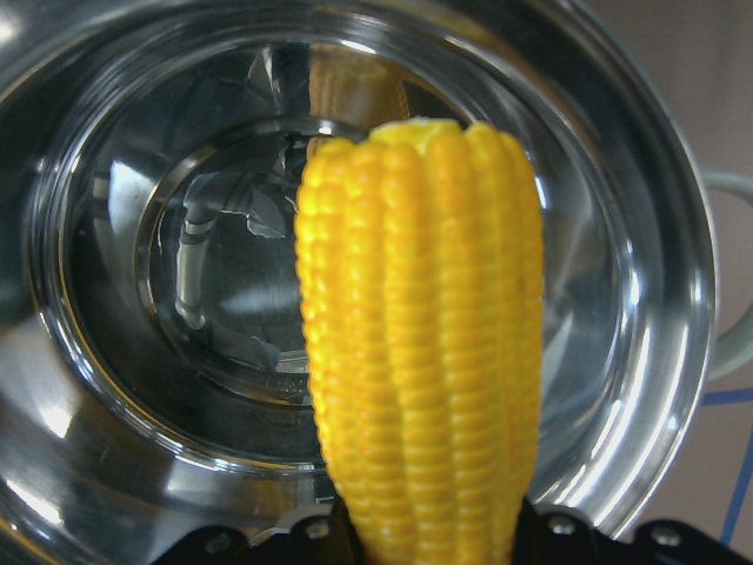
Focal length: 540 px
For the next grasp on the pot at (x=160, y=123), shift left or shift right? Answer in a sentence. That's left.
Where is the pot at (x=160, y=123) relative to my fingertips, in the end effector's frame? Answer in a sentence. Move 8.7 centimeters to the left, 10.9 centimeters up and 3.5 centimeters forward.
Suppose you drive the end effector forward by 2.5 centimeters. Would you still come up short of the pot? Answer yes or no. yes
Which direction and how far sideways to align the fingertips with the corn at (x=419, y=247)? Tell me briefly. Maybe 0.6 centimeters to the left.
